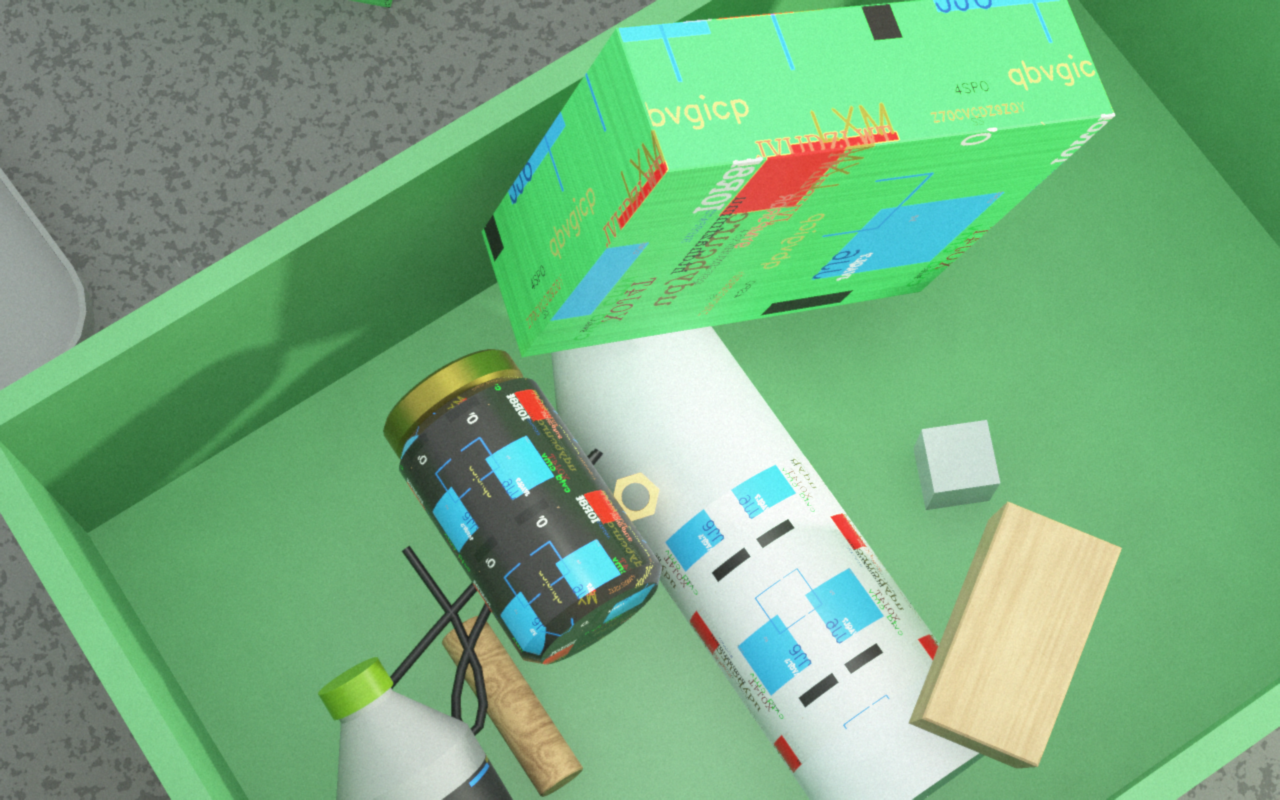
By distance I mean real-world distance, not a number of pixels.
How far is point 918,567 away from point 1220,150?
0.265 meters

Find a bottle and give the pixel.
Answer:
(763, 563)

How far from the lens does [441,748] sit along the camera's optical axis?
916 millimetres

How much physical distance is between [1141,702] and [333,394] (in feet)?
1.367

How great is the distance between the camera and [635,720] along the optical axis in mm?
1015

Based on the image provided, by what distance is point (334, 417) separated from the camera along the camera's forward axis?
1060mm

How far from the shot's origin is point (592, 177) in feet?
2.826

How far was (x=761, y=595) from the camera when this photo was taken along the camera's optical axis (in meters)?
0.947

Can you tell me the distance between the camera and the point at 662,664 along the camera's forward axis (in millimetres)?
1023

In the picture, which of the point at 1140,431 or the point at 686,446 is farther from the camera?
the point at 1140,431

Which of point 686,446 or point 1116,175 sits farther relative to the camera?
point 1116,175

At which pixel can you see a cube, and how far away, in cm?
(956, 465), 102.1 cm

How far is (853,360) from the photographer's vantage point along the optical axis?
3.513ft

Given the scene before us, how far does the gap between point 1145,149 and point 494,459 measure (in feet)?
1.334

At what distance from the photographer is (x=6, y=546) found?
104.2cm

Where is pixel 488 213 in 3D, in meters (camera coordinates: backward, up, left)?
(-1.000, 0.086, 0.070)

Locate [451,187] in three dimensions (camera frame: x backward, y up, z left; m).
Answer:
(-0.950, 0.094, 0.083)

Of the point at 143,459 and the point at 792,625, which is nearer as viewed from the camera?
the point at 792,625

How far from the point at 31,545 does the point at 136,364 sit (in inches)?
3.60
